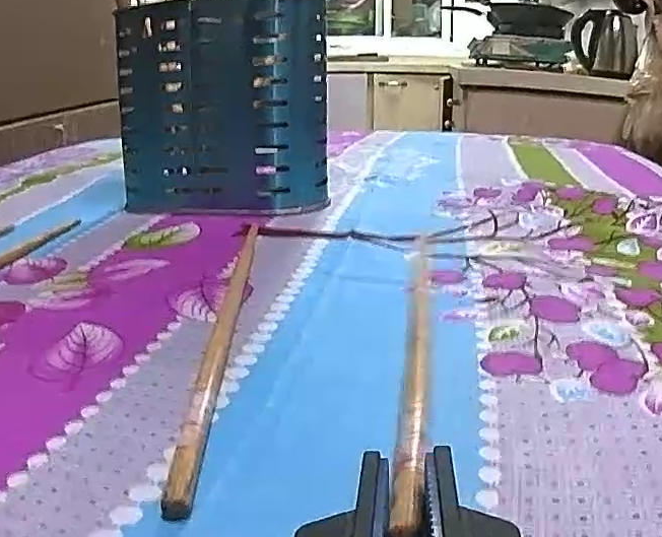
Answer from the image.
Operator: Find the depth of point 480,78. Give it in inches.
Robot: I'd estimate 61.4 in.
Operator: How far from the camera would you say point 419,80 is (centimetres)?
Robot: Roughly 295.7 cm from the viewpoint.
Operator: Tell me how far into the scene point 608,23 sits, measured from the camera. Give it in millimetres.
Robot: I'd say 1571 mm.
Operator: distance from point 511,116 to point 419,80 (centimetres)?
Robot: ~147.6 cm
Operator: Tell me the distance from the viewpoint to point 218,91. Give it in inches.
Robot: Around 14.7 in.
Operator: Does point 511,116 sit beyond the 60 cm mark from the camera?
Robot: Yes
